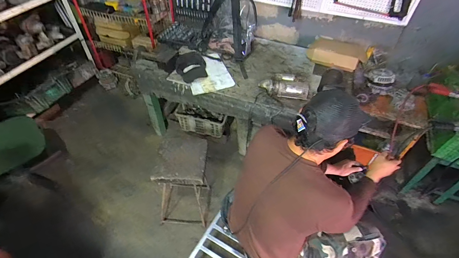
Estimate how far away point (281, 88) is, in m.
1.40
